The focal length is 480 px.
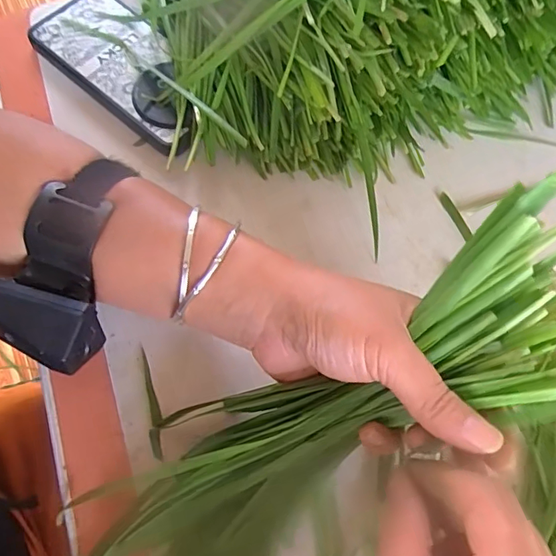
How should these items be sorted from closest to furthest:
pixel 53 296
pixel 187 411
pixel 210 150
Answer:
pixel 53 296
pixel 187 411
pixel 210 150

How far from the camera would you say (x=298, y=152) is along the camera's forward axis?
1.094 feet

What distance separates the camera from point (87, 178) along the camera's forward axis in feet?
0.81

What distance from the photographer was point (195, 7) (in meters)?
0.33

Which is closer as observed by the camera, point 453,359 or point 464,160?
point 453,359

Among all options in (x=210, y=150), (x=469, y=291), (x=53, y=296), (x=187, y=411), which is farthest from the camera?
(x=210, y=150)

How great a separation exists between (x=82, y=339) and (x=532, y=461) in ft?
0.81

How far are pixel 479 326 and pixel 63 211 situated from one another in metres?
0.20

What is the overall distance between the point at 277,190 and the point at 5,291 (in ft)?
0.59

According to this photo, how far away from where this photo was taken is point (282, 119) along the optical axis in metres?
0.32

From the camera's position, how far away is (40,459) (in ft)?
1.42

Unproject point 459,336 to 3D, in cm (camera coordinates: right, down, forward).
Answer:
(7.8, 2.5, 21.0)

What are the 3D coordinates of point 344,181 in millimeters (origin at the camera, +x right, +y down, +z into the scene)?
(47, -67, 338)

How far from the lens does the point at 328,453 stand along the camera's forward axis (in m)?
0.24

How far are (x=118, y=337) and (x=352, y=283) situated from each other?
0.15 metres

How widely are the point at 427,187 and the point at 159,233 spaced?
197mm

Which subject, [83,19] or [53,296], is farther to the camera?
[83,19]

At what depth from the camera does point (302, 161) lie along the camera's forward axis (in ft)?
1.11

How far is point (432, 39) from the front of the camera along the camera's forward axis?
287 mm

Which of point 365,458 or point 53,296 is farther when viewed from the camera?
point 365,458

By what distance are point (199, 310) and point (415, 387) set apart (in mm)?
106

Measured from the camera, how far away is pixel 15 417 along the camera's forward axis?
1.469ft

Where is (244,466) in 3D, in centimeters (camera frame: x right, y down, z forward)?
(-1.6, 9.1, 23.6)
